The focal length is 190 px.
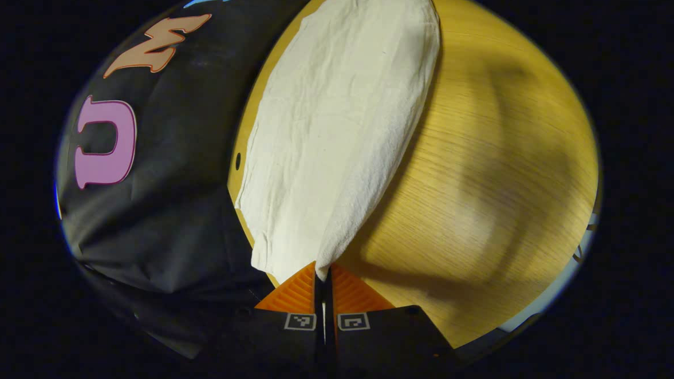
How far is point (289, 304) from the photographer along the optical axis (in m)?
0.077

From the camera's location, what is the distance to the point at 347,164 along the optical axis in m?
0.159

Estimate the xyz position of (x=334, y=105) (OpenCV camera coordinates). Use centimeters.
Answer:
(-0.1, -10.3, 17.8)

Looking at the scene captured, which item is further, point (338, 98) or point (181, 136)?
point (181, 136)

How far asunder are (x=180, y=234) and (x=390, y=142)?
66.5 cm

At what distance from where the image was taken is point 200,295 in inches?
16.45

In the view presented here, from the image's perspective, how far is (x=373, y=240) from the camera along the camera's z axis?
0.138 m

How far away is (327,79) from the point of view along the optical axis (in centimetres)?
18.7

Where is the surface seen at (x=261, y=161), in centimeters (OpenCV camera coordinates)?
(-14.1, -6.0, 31.9)

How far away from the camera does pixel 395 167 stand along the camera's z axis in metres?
0.119

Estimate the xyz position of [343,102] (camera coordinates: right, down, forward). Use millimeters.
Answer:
(8, -101, 170)

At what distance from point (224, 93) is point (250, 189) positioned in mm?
375

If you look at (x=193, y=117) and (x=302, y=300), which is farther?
(x=193, y=117)

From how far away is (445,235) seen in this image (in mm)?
99

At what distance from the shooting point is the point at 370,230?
0.141 metres

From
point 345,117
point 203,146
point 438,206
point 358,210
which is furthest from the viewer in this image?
point 203,146

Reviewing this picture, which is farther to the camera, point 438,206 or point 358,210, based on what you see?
point 358,210

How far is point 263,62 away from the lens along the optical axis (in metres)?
0.442

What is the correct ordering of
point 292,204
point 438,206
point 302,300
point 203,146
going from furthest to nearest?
point 203,146, point 292,204, point 438,206, point 302,300

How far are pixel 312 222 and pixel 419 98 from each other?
0.167m

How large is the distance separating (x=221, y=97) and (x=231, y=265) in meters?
0.669

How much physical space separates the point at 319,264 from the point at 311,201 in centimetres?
8.8

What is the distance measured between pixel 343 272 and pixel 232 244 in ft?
2.015
